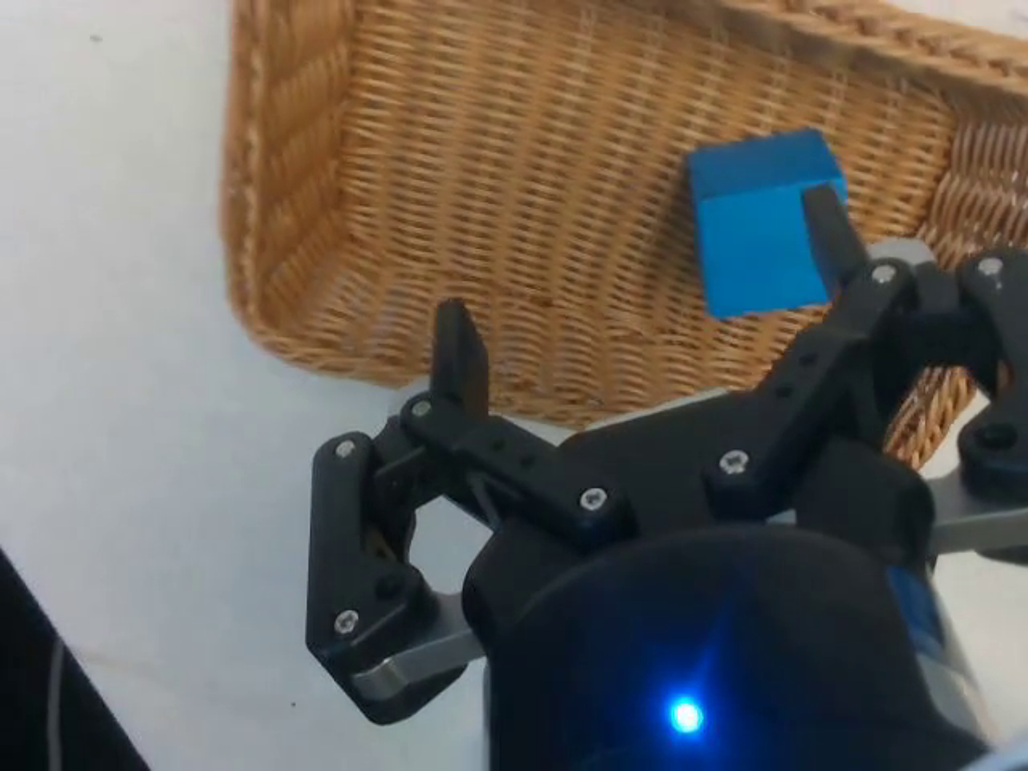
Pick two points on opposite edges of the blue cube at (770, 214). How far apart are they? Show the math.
True span ≈ 6.8 cm
Opposite edges: (760, 137), (784, 309)
Apparent span = sqrt((784 - 760)^2 + (309 - 137)^2) = 174 px
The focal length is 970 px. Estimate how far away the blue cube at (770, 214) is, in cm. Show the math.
Distance from the camera = focal length * true span / apparent span = 970 * 6.8 / 174 = 37.9 cm
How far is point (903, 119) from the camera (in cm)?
38.1
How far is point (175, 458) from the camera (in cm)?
51.3
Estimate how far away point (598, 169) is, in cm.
39.7
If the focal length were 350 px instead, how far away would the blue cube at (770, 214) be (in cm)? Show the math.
Distance from the camera = focal length * true span / apparent span = 350 * 6.8 / 174 = 13.7 cm
